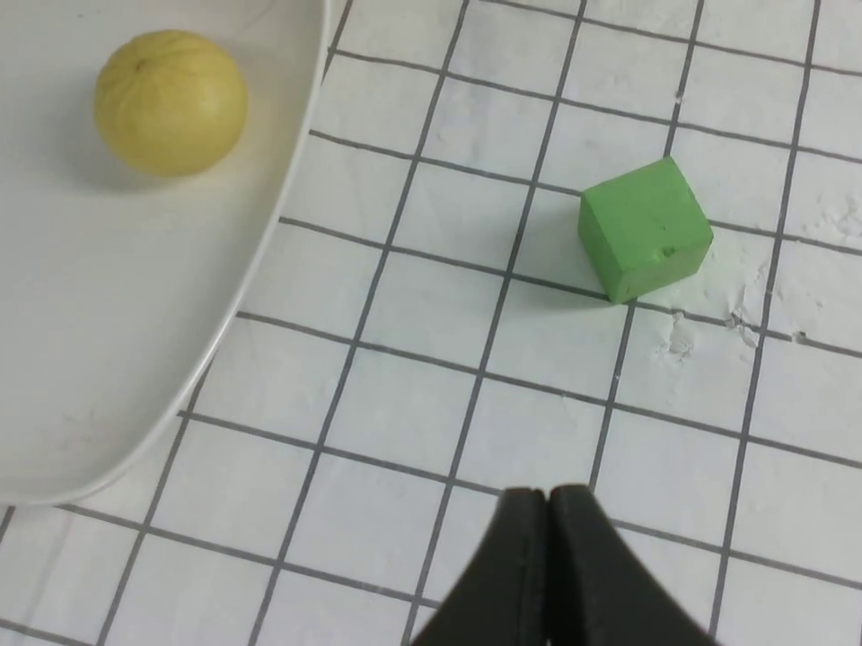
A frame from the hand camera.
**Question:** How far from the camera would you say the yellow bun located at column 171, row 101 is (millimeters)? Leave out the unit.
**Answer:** 288

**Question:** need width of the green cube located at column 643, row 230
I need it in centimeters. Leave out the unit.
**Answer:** 4.6

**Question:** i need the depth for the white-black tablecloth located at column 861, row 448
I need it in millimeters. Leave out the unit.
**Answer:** 291

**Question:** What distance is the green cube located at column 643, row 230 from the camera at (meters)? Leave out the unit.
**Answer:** 0.280

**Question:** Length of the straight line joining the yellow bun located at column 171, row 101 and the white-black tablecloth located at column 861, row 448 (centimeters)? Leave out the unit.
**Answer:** 27.3

